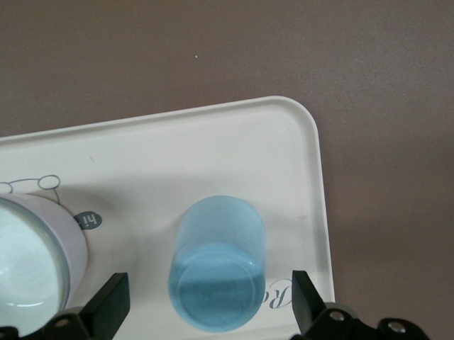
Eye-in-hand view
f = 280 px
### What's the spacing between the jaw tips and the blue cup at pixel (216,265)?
Estimated at 2.3 cm.

